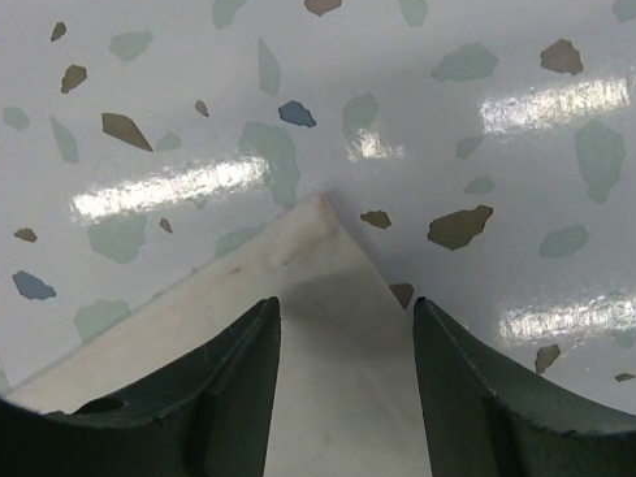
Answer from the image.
Q: depth of the spot at pixel [143, 5]
A: 6.0 in
Q: What depth does the camera see the spot at pixel [545, 206] at?
A: 5.5 in
Q: From the camera's point of view, is the spot at pixel [174, 291] more than 15 in away? Yes or no?
A: No
